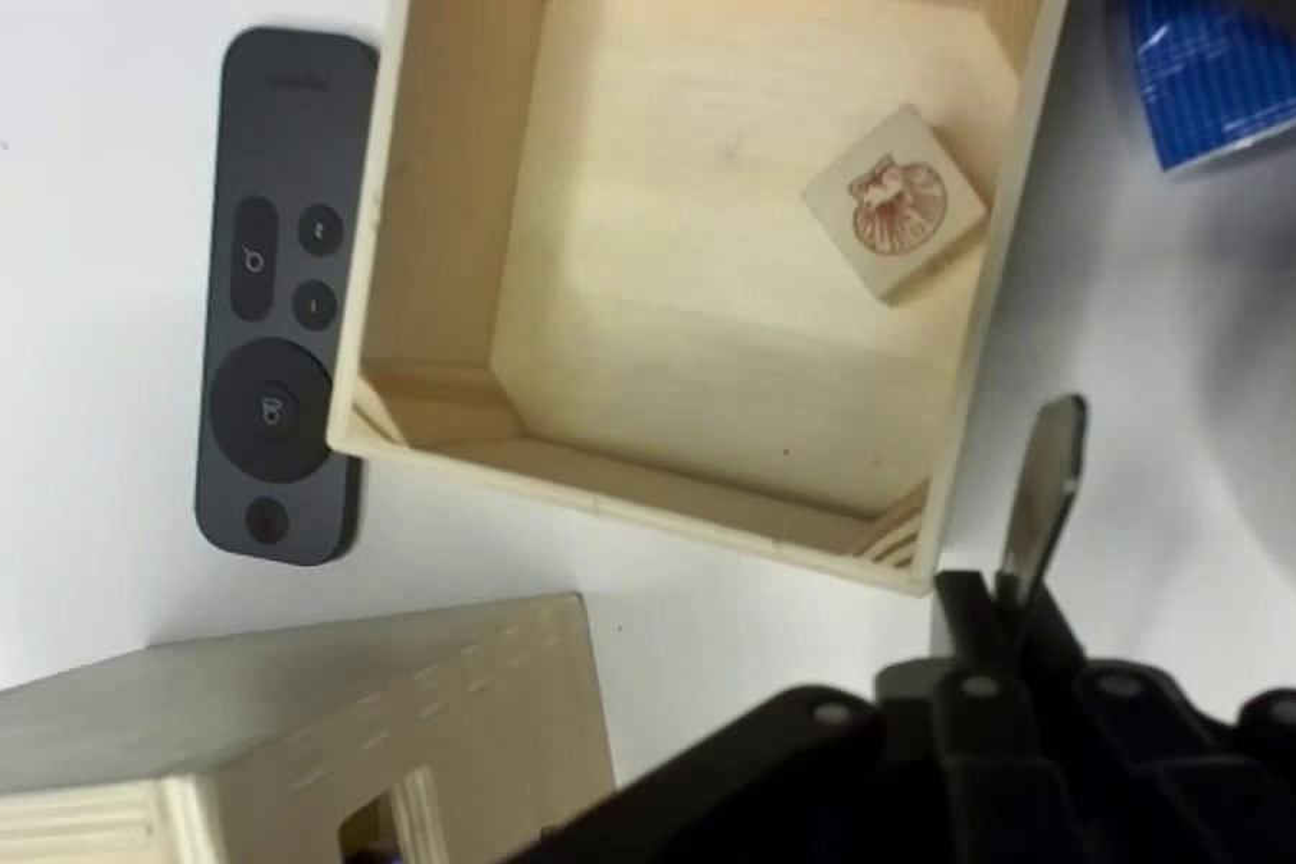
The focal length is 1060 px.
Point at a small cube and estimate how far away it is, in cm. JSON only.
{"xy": [894, 203], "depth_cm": 22.5}
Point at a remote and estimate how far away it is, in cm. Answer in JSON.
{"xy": [274, 484], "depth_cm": 29.0}
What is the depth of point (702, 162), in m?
0.26
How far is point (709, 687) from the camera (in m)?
0.28
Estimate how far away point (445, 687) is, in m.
0.21
